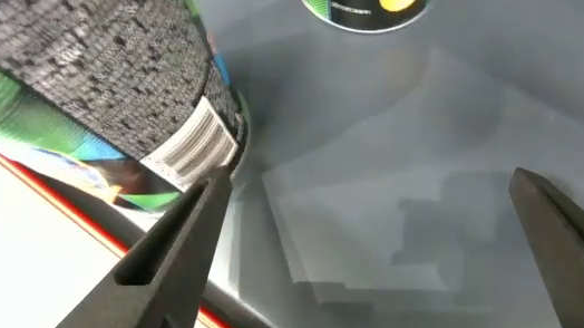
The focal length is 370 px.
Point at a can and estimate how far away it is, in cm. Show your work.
Location: (360, 11)
Edges: (311, 12), (425, 12)
Apparent span = 425 - 311 = 114 px
True span ~ 5.2 cm
Distance = focal length * true span / apparent span = 370 * 5.2 / 114 = 16.9 cm
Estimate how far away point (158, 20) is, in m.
0.081
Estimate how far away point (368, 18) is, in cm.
16.1
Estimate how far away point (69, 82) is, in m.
0.074
